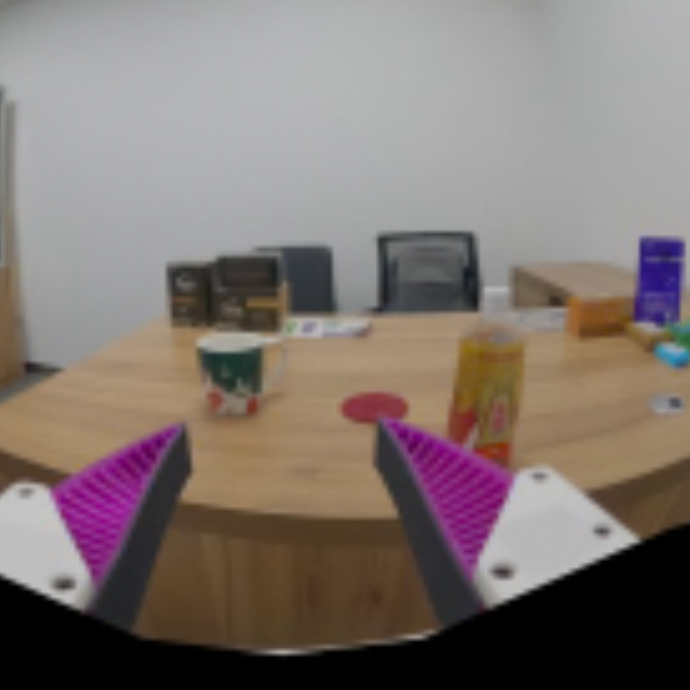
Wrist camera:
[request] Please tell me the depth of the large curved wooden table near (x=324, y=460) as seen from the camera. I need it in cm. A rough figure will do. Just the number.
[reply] 46
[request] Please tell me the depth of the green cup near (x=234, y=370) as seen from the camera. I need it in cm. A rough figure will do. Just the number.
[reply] 53
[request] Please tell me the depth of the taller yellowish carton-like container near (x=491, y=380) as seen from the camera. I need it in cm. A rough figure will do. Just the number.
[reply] 41
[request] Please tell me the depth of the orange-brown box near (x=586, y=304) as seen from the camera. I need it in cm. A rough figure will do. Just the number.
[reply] 78
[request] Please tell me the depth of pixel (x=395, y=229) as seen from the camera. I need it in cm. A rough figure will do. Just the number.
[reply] 203
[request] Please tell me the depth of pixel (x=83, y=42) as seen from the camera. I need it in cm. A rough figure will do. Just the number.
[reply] 171
